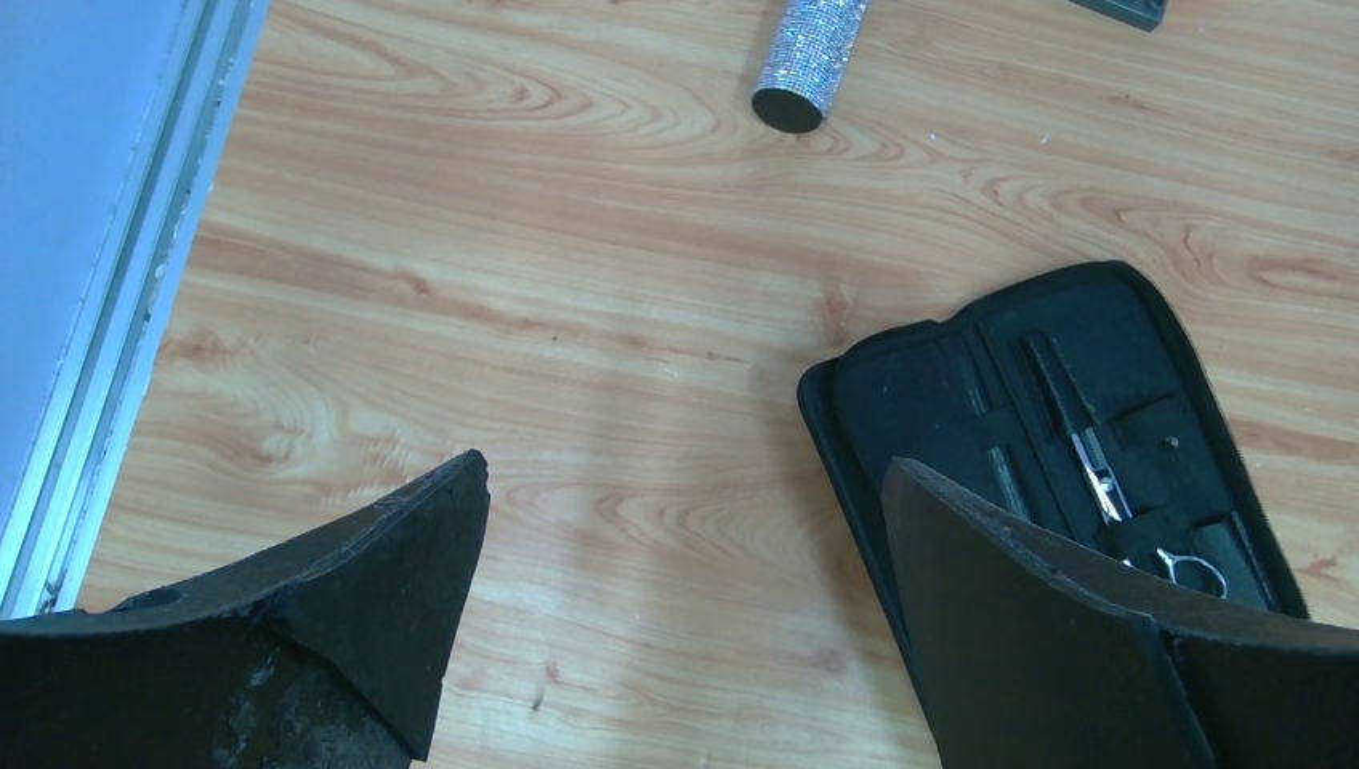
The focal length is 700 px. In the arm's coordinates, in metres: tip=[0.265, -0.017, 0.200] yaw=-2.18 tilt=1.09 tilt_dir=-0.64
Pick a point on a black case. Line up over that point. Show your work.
Black case: pixel (936, 396)
Where the gripper would land: (662, 505)
Offset right in the picture ≈ 0.132 m
Offset up in the picture ≈ 0.053 m
Picture right, in the arm's axes = (cos(yaw), sin(yaw)) = (cos(-2.18), sin(-2.18)) = (-0.572, -0.820)
Picture up, in the arm's axes = (-sin(yaw), cos(yaw)) = (0.820, -0.572)
Move = offset right × picture right + offset up × picture up = 0.132 × (-0.572, -0.820) + 0.053 × (0.820, -0.572) = (-0.032, -0.139) m
Goal = tip + move = (0.265, -0.017) + (-0.032, -0.139) = (0.233, -0.156) m
Distance to move = √((-0.032)² + (-0.139)²) = 0.143 m
Lined up before moving (within 0.02 m)? 0.143 ≥ 0.02, so no
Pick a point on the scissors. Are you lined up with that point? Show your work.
Scissors: pixel (1181, 564)
Where the gripper would land: (662, 505)
Offset right in the picture ≈ 0.256 m
Offset up in the picture ≈ -0.026 m
Picture right, in the arm's axes = (cos(yaw), sin(yaw)) = (cos(-2.18), sin(-2.18)) = (-0.572, -0.820)
Picture up, in the arm's axes = (-sin(yaw), cos(yaw)) = (0.820, -0.572)
Move = offset right × picture right + offset up × picture up = 0.256 × (-0.572, -0.820) + (-0.026) × (0.820, -0.572) = (-0.168, -0.195) m
Goal = tip + move = (0.265, -0.017) + (-0.168, -0.195) = (0.097, -0.212) m
Distance to move = √((-0.168)² + (-0.195)²) = 0.257 m
Lined up (within 0.02 m)? 0.257 ≥ 0.02, so no
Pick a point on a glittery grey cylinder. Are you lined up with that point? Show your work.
Glittery grey cylinder: pixel (813, 52)
Where the gripper would land: (662, 505)
Offset right in the picture ≈ 0.069 m
Offset up in the picture ≈ 0.220 m
Picture right, in the arm's axes = (cos(yaw), sin(yaw)) = (cos(-2.18), sin(-2.18)) = (-0.572, -0.820)
Picture up, in the arm's axes = (-sin(yaw), cos(yaw)) = (0.820, -0.572)
Move = offset right × picture right + offset up × picture up = 0.069 × (-0.572, -0.820) + 0.220 × (0.820, -0.572) = (0.141, -0.182) m
Goal = tip + move = (0.265, -0.017) + (0.141, -0.182) = (0.406, -0.199) m
Distance to move = √(0.141² + (-0.182)²) = 0.230 m
Lined up (within 0.02 m)? 0.230 ≥ 0.02, so no
